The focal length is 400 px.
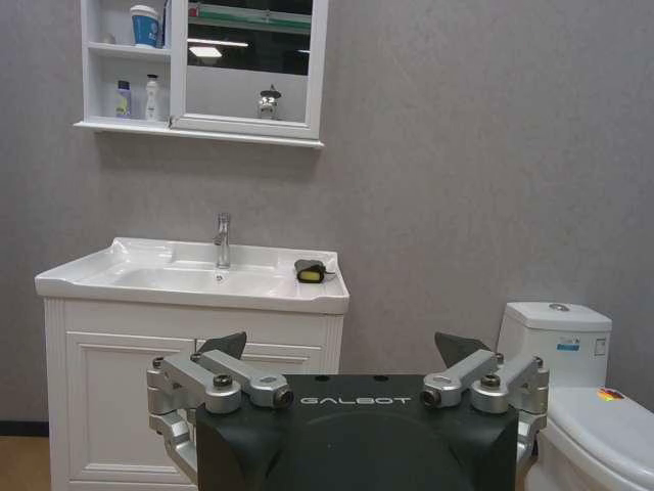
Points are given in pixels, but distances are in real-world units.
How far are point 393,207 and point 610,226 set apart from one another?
0.888 meters

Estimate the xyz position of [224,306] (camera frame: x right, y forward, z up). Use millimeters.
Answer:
(-246, 1010, -149)

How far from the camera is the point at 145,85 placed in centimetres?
132.6

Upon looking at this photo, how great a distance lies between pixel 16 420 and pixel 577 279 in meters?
2.288

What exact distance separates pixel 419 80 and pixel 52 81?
124.9cm

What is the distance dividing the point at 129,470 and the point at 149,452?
0.079 meters

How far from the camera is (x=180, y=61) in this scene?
1231 millimetres

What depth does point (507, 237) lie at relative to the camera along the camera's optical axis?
1.535m

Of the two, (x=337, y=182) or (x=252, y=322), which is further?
(x=337, y=182)

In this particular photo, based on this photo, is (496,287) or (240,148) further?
(496,287)

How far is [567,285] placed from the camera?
5.211 feet

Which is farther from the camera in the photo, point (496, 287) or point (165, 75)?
point (496, 287)

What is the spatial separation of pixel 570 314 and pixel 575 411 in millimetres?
355

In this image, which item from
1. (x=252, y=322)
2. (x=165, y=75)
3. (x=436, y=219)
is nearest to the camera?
(x=252, y=322)

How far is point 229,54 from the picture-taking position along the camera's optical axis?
127.4cm

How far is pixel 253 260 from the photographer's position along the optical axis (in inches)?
56.63

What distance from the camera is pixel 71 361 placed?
1.022 metres

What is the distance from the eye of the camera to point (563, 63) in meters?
1.417

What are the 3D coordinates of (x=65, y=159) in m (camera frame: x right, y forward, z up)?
(-0.883, 1.359, 0.307)

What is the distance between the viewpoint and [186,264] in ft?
4.559

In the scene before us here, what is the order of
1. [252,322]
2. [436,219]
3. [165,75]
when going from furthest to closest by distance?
[436,219] → [165,75] → [252,322]

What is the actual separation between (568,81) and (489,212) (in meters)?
0.545

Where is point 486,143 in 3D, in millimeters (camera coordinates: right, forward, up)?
(615, 1459, 385)
